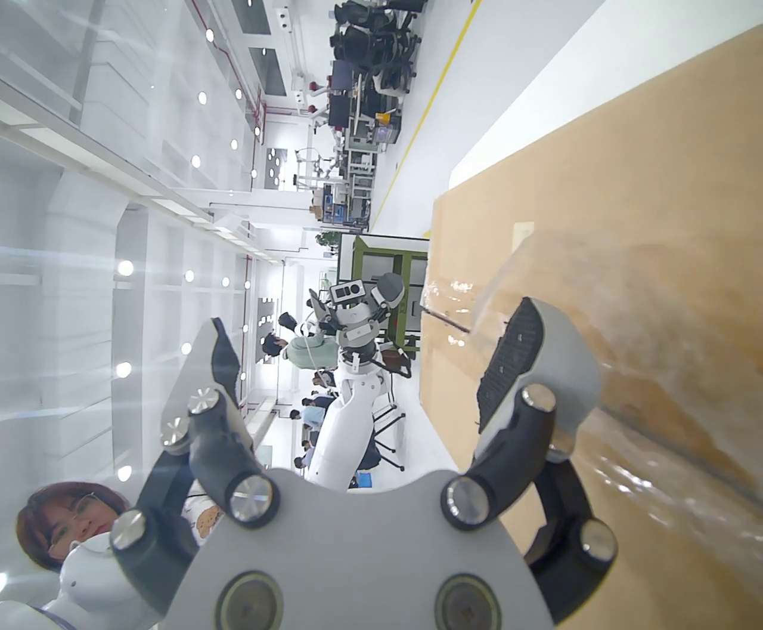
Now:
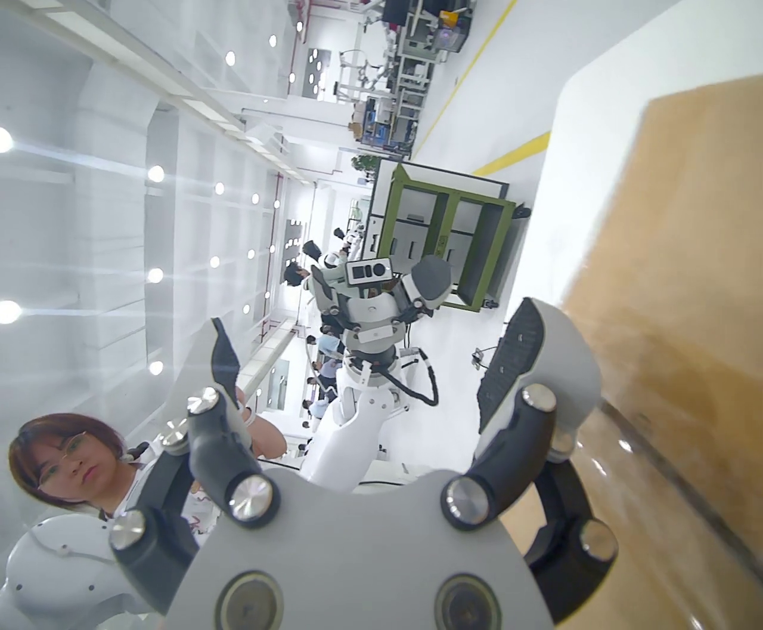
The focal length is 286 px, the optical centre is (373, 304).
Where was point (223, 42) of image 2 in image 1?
[189, 148]
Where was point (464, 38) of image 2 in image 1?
[398, 132]
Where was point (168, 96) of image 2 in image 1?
[137, 197]
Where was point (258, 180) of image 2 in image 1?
[227, 264]
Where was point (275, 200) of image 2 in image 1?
[245, 281]
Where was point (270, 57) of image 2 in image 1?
[232, 158]
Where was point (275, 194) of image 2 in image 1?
[245, 276]
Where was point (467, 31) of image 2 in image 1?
[399, 127]
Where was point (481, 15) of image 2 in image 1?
[408, 113]
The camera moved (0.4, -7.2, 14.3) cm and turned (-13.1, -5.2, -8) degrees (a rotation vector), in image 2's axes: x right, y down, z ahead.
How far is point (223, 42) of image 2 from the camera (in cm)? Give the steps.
Same point in image 1: (189, 148)
Lens distortion: too large to triangulate
Depth by eye ~ 380.0 cm
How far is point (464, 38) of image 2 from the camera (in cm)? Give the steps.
Same point in image 1: (398, 132)
Lens distortion: too large to triangulate
Depth by eye ~ 282.1 cm
